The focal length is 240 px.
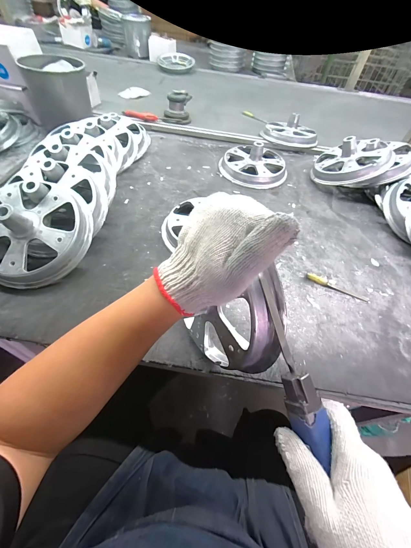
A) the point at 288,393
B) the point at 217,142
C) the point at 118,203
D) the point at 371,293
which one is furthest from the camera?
the point at 217,142

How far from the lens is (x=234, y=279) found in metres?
0.192

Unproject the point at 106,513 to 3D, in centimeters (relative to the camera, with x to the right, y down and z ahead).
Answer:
(-14.3, 34.7, 34.3)

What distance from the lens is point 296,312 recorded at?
0.442 m

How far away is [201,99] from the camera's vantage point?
115.5cm

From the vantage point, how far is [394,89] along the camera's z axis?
1678mm

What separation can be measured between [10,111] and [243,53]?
1.247 m

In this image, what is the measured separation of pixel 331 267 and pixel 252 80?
1237 mm

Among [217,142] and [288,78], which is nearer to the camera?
[217,142]

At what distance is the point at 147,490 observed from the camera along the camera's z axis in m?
0.376

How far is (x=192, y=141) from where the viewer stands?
0.828 meters

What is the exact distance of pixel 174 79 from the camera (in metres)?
1.214

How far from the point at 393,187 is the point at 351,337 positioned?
1.485 ft

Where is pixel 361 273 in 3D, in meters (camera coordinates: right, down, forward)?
(0.338, -0.002, 0.513)

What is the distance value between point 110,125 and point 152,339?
68.8 cm

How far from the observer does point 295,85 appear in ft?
3.927

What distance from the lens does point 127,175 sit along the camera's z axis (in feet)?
2.207

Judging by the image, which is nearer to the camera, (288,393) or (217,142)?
(288,393)

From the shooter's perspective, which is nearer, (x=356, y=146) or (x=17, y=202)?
(x=17, y=202)

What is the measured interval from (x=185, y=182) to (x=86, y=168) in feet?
0.823

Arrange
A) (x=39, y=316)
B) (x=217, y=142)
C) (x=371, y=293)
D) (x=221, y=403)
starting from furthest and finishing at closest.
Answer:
(x=221, y=403), (x=217, y=142), (x=371, y=293), (x=39, y=316)

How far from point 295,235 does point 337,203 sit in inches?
23.93

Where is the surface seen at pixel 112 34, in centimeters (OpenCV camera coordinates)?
(-59.4, -153.1, 151.5)
